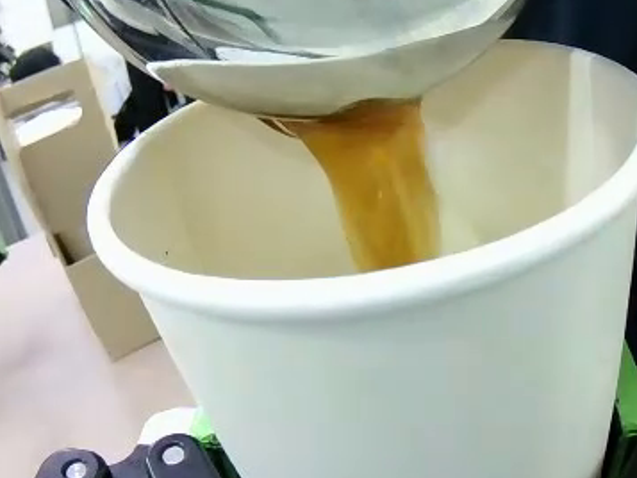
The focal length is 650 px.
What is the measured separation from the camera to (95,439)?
1.409 feet

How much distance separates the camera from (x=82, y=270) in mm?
481

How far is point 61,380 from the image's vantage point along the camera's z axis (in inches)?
19.97

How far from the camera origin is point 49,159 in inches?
20.60

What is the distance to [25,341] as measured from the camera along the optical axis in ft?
1.897

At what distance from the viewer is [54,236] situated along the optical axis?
538 millimetres

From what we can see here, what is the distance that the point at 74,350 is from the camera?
54.5cm
